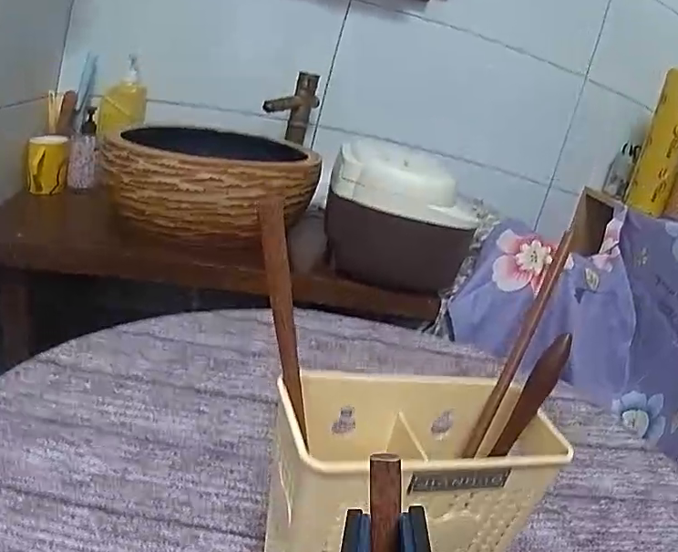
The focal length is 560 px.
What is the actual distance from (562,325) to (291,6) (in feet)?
2.777

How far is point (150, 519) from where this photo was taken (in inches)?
13.55

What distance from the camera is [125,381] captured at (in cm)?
48.6

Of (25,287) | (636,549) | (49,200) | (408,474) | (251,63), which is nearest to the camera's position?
(408,474)

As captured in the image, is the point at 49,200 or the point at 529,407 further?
the point at 49,200

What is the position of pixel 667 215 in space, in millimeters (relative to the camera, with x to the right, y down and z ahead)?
(747, -169, 1133)

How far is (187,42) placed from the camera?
1103 mm

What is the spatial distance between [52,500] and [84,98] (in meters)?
0.978

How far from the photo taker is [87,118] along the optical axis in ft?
3.425

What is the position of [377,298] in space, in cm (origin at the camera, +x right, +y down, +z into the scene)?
(5.9, 3.4, 85.2)

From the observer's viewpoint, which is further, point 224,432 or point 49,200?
point 49,200

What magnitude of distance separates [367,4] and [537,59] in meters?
0.418

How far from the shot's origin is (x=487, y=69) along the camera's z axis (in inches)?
47.72

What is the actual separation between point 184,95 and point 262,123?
0.606ft

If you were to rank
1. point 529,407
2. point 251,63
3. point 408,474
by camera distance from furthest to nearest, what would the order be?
point 251,63 → point 529,407 → point 408,474

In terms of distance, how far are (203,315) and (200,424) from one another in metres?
0.206

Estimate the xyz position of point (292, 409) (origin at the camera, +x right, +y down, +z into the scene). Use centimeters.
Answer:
(-2.3, 6.2, 26.0)

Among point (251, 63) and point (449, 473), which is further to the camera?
point (251, 63)

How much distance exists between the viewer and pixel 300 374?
10.66 inches

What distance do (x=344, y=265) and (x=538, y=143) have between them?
71.3 cm

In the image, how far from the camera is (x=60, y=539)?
30.6 centimetres

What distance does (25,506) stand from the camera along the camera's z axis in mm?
323

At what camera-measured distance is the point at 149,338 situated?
1.867 ft
